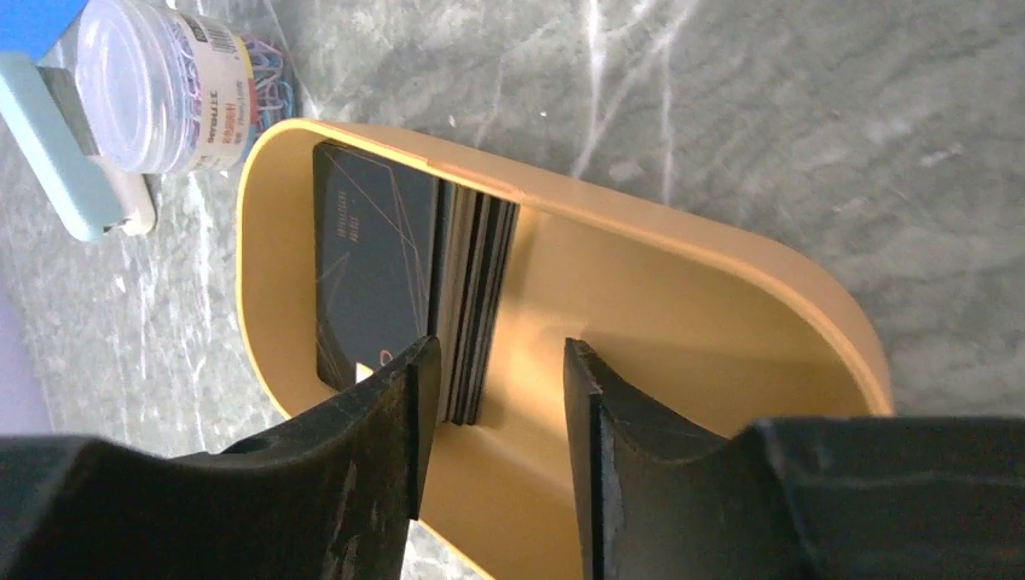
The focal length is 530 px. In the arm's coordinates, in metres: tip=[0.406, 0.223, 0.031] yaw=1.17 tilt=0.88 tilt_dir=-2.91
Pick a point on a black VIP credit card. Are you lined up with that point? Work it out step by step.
Black VIP credit card: pixel (375, 196)
Going straight down, the gripper lands at: (534, 339)
Gap right in the image: about -0.040 m
Gap up in the image: about 0.044 m
Image right, in the arm's axes = (cos(yaw), sin(yaw)) = (cos(1.17), sin(1.17)) = (0.390, 0.921)
Image up, in the arm's axes = (-sin(yaw), cos(yaw)) = (-0.921, 0.390)
Move = gap right * image right + gap up * image up = -0.040 * (0.390, 0.921) + 0.044 * (-0.921, 0.390) = (-0.056, -0.020) m
Goal = tip + move = (0.406, 0.223) + (-0.056, -0.020) = (0.350, 0.203) m
Length of the move = sqrt((-0.056)^2 + (-0.020)^2) = 0.059 m
Lined up (within 0.02 m)? 0.059 >= 0.02, so no
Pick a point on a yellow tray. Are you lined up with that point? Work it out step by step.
Yellow tray: pixel (721, 320)
Going straight down, the gripper lands at: (534, 339)
Gap right in the image: about 0.055 m
Gap up in the image: about 0.014 m
Image right, in the arm's axes = (cos(yaw), sin(yaw)) = (cos(1.17), sin(1.17)) = (0.390, 0.921)
Image up, in the arm's axes = (-sin(yaw), cos(yaw)) = (-0.921, 0.390)
Move = gap right * image right + gap up * image up = 0.055 * (0.390, 0.921) + 0.014 * (-0.921, 0.390) = (0.009, 0.056) m
Goal = tip + move = (0.406, 0.223) + (0.009, 0.056) = (0.415, 0.279) m
Length of the move = sqrt(0.009^2 + 0.056^2) = 0.057 m
Lined up (within 0.02 m)? 0.057 >= 0.02, so no
